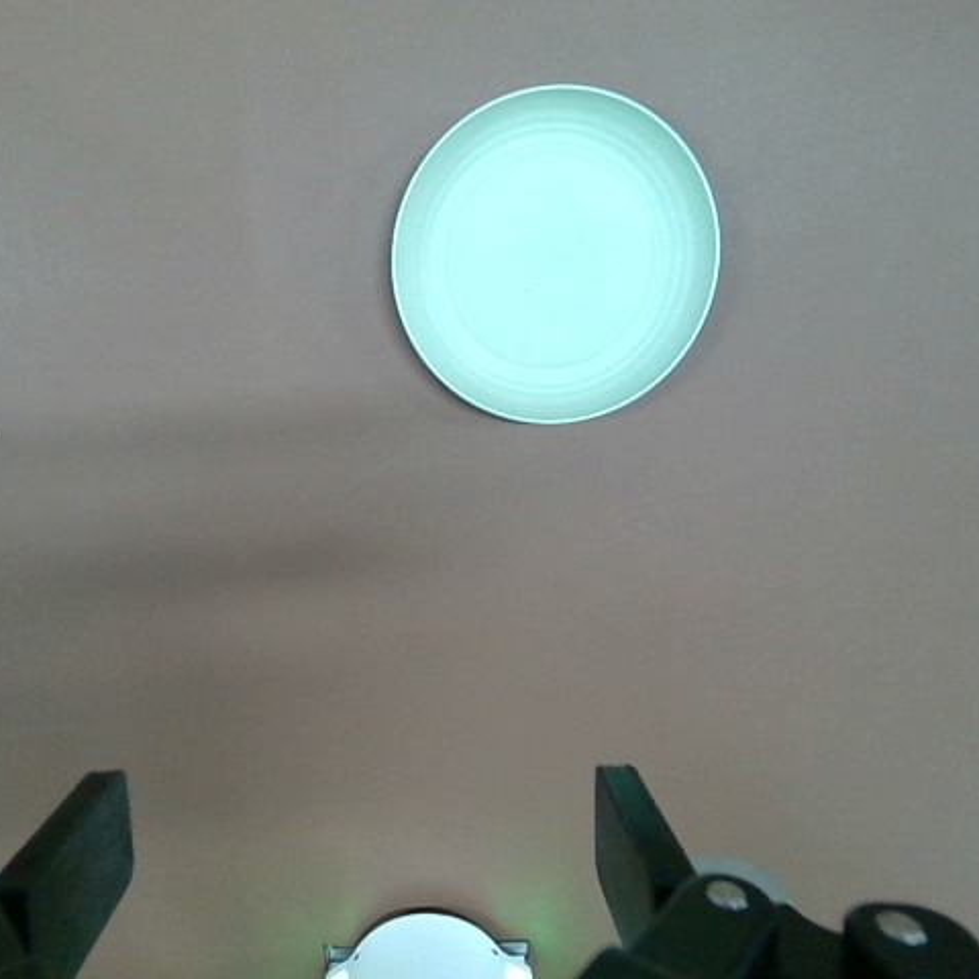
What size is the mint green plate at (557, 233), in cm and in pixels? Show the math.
Real size ≈ 22.6 cm
Opposite edges: (555, 86), (555, 423)
Apparent size = 423 - 86 = 337 px
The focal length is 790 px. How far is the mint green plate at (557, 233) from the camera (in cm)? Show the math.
Depth = focal length × real size / apparent size = 790 × 22.6 / 337 = 53.0 cm
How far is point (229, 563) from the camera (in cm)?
62.5
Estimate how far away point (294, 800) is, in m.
0.678
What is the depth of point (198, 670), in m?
0.649
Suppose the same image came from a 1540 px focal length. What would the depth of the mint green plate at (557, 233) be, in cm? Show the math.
Depth = focal length × real size / apparent size = 1540 × 22.6 / 337 = 103.3 cm
